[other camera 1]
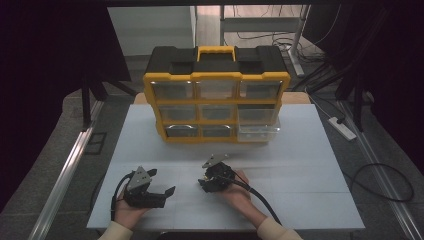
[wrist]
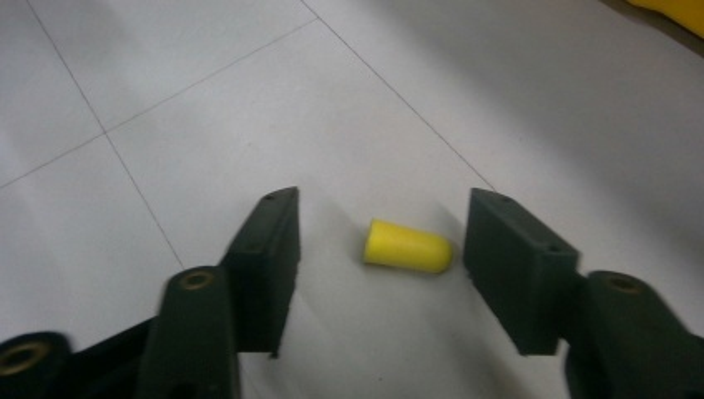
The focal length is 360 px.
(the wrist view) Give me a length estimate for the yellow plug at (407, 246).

1 inch

